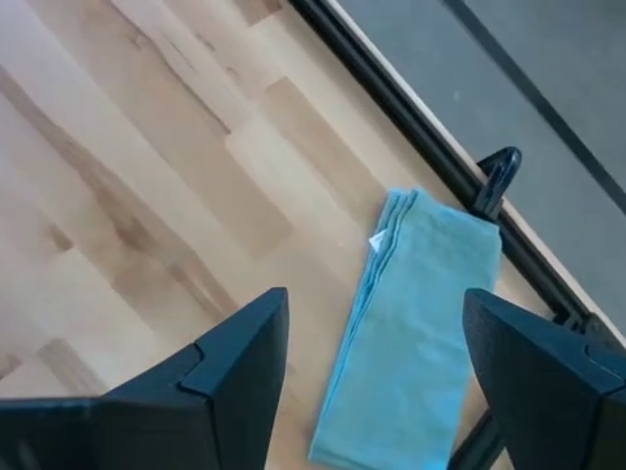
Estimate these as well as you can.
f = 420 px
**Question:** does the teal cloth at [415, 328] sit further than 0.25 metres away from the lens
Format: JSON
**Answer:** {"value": true}

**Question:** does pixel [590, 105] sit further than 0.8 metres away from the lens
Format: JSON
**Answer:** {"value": true}

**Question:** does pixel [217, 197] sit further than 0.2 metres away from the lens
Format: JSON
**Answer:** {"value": true}

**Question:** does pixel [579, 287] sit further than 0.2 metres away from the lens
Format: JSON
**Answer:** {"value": true}

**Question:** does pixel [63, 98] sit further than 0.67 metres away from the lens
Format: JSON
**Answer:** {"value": false}

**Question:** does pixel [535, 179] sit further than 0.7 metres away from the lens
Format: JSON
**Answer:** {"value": true}

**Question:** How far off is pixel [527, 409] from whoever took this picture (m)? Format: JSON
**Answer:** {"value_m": 0.076}

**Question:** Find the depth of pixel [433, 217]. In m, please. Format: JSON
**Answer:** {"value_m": 0.373}

